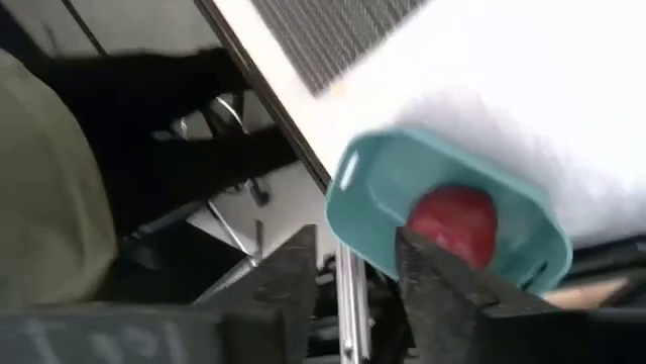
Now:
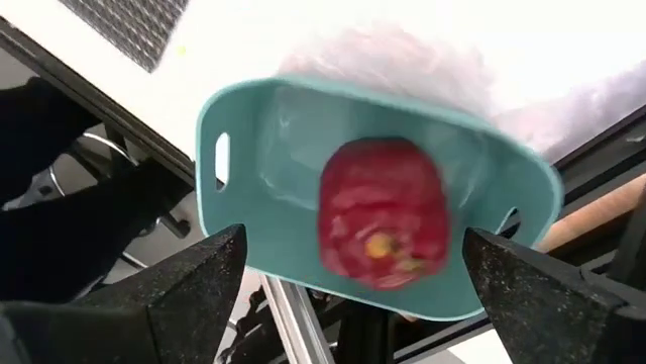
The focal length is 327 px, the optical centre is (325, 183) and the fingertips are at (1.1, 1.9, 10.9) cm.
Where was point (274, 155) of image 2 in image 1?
[380, 174]
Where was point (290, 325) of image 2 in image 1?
[347, 284]
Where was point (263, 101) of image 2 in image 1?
[386, 139]
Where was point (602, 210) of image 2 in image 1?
[612, 293]
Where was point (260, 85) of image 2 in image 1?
[393, 135]
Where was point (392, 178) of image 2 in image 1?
[463, 219]
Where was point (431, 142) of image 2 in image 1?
[503, 201]
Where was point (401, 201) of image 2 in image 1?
[463, 235]
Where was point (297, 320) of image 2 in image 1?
[353, 283]
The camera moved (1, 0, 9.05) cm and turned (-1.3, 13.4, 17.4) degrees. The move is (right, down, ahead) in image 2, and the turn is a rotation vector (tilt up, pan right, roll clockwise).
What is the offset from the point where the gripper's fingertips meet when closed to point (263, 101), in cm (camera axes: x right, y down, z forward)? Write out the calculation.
Match in image 1: (386, 139)
Lens distortion: small
With the camera's turn undone = (386, 139) rotated by (1.3, -13.4, -17.4) degrees = (293, 127)
Shift in x = 293 − 263 = 30 px
Pixels from centre = 293 − 325 = -32 px
Depth = (focal length × move right − pixels from centre × move ahead) / shift = (327 × 1 − (-32) × 9.05) / 30 = (327 − (-289.6)) / 30 = 616.6 / 30 = 20.6 cm
Right of the camera = (x − centre x) × depth / focal length = (263 − 325) × 20.6 / 327 = -3.9 cm
Down from the camera = (y − centre y) × depth / focal length = (101 − 183) × 20.6 / 327 = -5.2 cm
From the fingertips = (right, down, depth) − fingertips = (-3.9, -5.2, 20.6) − (1.1, 1.9, 10.9) = (-5.0, -7.1, 9.7) cm
If I closed now, would that point be between the fingertips? no
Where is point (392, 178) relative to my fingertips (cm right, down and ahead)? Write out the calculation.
Match in image 1: (463, 219)
Lens distortion: small, but the point shifts too little to triangulate reliably
Depth ≈ 16.0 cm
Right of the camera = (x − centre x) × depth / focal length = (392 − 325) × 16.0 / 327 = 3.3 cm
Down from the camera = (y − centre y) × depth / focal length = (178 − 183) × 16.0 / 327 = -0.2 cm
From the fingertips = (right, down, depth) − fingertips = (3.3, -0.2, 16.0) − (1.1, 1.9, 10.9) = (2.2, -2.1, 5.1) cm
If I closed now, would that point be between the fingertips? no
